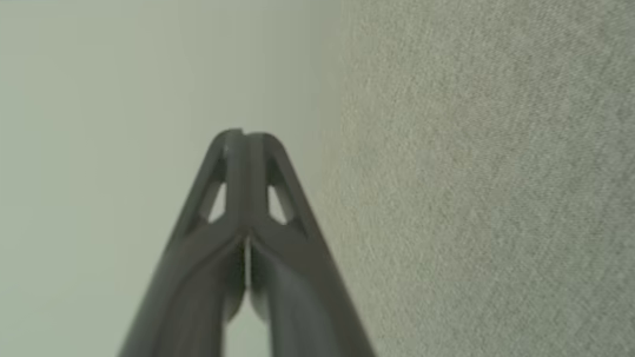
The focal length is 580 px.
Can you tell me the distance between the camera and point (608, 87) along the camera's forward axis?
18.1 cm

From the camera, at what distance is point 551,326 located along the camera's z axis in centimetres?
22.0

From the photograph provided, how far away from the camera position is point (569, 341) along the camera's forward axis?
211 millimetres

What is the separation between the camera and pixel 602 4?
0.584 ft

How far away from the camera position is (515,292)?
0.238 metres
